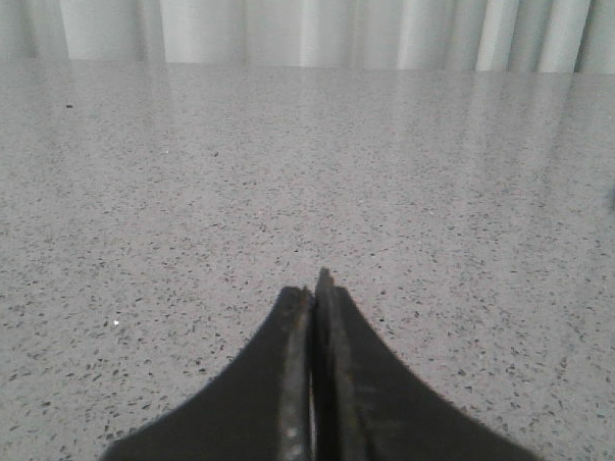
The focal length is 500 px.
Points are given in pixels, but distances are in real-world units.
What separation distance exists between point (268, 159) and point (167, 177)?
3.01 inches

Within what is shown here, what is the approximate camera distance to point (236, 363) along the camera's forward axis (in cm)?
8.0

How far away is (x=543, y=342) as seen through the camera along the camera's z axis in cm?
21.0

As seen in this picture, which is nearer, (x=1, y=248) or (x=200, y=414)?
(x=200, y=414)

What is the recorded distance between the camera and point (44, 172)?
0.350m

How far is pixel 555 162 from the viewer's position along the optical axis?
38.1 centimetres

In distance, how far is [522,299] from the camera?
0.770ft

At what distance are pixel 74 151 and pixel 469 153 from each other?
12.09 inches

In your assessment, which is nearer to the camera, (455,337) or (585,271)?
(455,337)

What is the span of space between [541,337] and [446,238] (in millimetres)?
82

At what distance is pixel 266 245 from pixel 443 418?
211 millimetres

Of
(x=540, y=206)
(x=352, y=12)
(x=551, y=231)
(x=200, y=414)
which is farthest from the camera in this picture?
(x=352, y=12)

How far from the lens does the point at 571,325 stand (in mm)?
219

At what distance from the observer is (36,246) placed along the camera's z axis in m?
0.269

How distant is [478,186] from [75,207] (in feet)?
0.857

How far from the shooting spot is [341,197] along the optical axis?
1.061ft

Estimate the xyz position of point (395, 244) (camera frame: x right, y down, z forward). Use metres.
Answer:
(0.048, 0.008, 0.275)

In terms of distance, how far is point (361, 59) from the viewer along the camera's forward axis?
2.229 feet

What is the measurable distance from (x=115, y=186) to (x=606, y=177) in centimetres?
34.2

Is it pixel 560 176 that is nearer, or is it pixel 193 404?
pixel 193 404

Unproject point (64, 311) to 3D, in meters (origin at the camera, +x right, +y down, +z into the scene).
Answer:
(-0.106, 0.035, 0.223)

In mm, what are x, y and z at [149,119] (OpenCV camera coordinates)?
(-144, -101, 456)

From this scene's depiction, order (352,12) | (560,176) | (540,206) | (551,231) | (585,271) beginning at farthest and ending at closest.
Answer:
(352,12) > (560,176) > (540,206) > (551,231) > (585,271)
